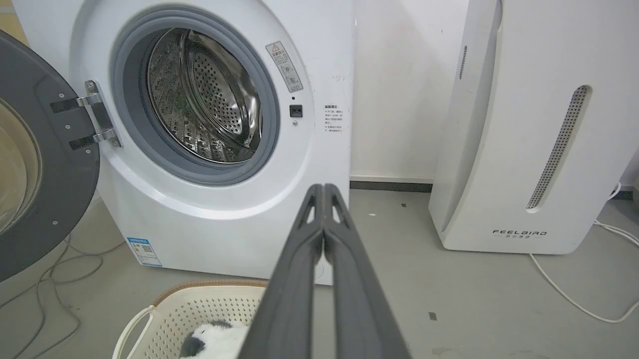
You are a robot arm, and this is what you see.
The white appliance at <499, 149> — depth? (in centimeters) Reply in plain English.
I'd estimate 54.8 cm.
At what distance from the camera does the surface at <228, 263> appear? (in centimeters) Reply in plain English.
64.3 cm.
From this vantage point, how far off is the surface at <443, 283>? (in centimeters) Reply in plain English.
66.0 cm from the camera.
